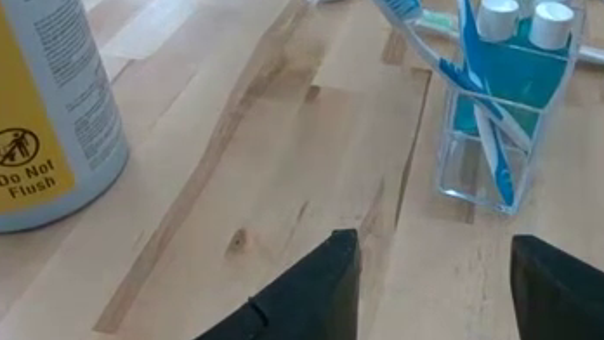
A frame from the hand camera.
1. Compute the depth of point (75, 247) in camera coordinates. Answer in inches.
12.8 inches.
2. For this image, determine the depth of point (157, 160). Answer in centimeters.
37.4 centimeters.
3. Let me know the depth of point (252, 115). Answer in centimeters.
40.5 centimeters.
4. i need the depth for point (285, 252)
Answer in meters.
0.315 meters.
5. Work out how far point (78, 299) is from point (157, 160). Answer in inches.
4.1 inches.
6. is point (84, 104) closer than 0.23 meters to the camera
No.
